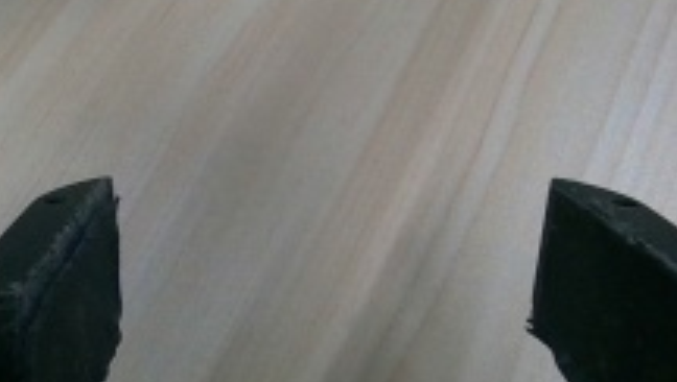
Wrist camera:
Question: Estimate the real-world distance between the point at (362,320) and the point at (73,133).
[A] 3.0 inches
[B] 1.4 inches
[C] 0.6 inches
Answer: A

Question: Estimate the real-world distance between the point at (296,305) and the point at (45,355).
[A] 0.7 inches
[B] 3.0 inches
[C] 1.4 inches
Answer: B

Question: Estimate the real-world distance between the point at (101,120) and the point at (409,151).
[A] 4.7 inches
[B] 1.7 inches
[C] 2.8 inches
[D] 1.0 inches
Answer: C

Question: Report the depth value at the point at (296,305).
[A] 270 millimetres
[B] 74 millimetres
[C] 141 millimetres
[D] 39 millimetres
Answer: C

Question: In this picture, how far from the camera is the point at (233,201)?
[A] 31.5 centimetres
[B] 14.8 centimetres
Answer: B

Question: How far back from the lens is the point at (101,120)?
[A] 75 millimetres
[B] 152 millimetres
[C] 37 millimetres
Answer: B

